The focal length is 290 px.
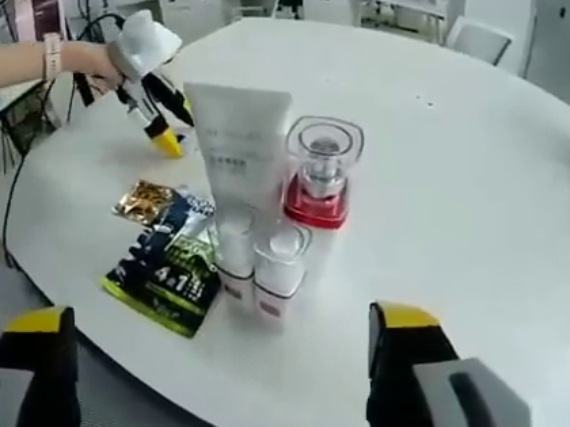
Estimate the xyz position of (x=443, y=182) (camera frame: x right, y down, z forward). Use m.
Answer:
(0.223, -0.036, 0.355)

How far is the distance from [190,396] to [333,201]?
0.186m

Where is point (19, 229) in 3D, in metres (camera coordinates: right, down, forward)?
(-0.369, 0.037, 0.278)

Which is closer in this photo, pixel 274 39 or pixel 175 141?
pixel 175 141

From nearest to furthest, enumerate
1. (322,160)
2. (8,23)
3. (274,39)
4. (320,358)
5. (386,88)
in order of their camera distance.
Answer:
(322,160), (320,358), (386,88), (274,39), (8,23)

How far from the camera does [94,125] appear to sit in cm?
44.8

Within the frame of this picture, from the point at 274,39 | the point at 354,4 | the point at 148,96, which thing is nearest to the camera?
the point at 148,96

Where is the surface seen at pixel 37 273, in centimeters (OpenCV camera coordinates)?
(-28.6, 8.3, 24.2)

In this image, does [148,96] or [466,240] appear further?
[148,96]

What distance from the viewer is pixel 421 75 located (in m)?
0.596

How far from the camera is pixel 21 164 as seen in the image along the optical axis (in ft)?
1.222

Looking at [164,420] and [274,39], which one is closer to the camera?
[164,420]

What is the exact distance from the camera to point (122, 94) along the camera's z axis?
0.974ft

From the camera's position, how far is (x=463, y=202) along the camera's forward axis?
0.332 meters

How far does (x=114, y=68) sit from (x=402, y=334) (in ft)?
1.257

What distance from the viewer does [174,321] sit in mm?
230

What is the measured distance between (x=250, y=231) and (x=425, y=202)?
264mm

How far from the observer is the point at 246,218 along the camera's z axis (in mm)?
162

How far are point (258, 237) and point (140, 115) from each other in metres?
0.271

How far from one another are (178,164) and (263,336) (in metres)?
0.259

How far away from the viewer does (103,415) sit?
0.166m

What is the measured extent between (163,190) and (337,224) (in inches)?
10.07

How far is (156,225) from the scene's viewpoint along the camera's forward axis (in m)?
0.299
